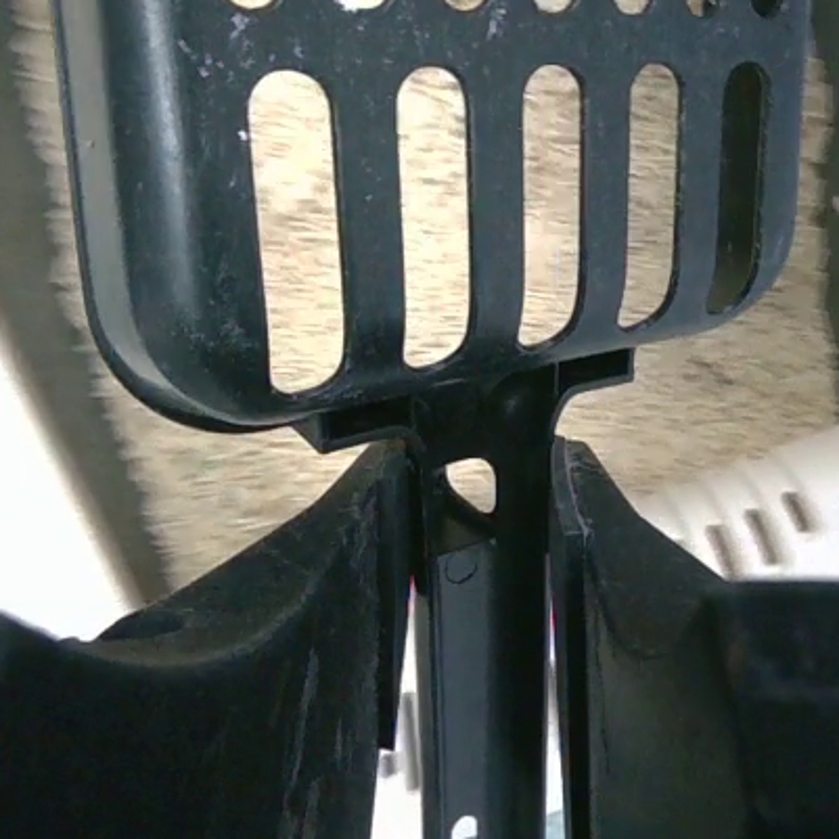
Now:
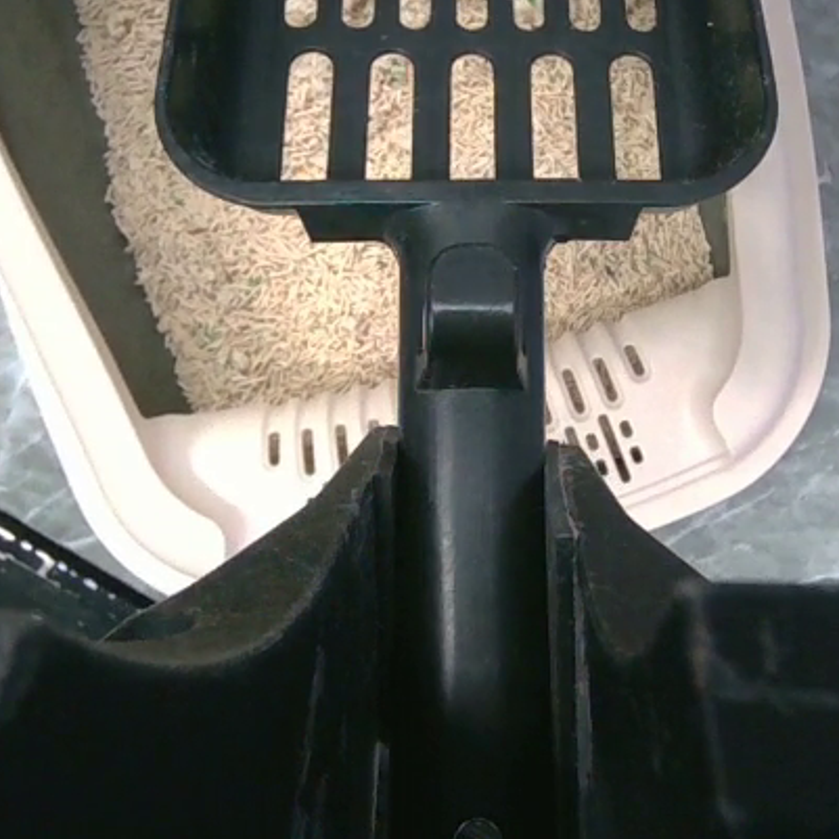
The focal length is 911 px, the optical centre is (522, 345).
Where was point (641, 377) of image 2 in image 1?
[812, 533]
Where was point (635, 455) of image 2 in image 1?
hidden
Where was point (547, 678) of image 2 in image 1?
moved
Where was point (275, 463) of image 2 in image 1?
hidden
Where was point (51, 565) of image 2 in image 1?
out of view
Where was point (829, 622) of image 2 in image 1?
on the gripper
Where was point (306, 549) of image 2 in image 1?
on the gripper
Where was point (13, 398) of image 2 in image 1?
out of view
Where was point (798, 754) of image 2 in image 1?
on the gripper
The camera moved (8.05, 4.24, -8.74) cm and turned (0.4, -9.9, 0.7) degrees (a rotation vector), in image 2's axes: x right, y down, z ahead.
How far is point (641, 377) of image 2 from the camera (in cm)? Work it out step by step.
Match in image 1: (812, 533)
Lens distortion: small
Corrected for the turn = (812, 533) rotated by (-0.4, 9.9, -0.7) degrees = (1001, 549)
Disparity in x = 1001 - 641 = 360 px
Pixels from centre = 1001 - 522 = 479 px
Depth = (focal length · move right - pixels from centre · move ahead) / disparity = (911 · 8.05 - 479 · (-8.74)) / 360 = (7333.55 - (-4186.46)) / 360 = 11520.01 / 360 = 32.0 cm
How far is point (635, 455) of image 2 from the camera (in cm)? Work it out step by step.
Match in image 1: hidden, so can't triangulate
Depth by eye ≈ 32.2 cm
